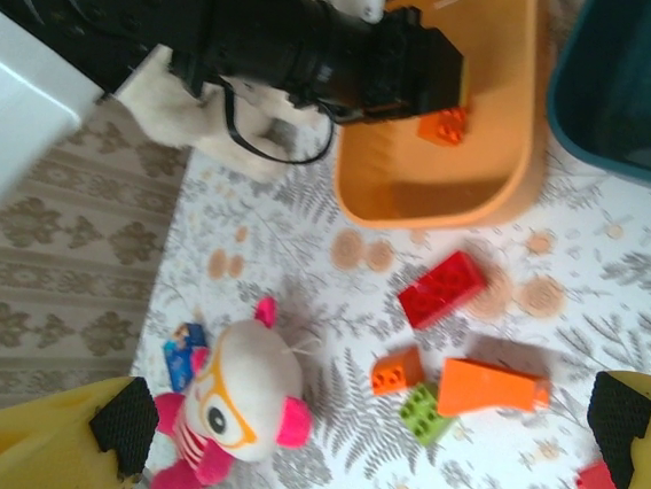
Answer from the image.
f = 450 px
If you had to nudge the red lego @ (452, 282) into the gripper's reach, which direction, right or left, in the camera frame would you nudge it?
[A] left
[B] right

A

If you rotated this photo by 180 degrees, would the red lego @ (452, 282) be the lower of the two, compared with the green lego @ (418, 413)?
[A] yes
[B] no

A

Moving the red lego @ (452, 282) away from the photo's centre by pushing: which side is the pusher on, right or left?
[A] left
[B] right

A

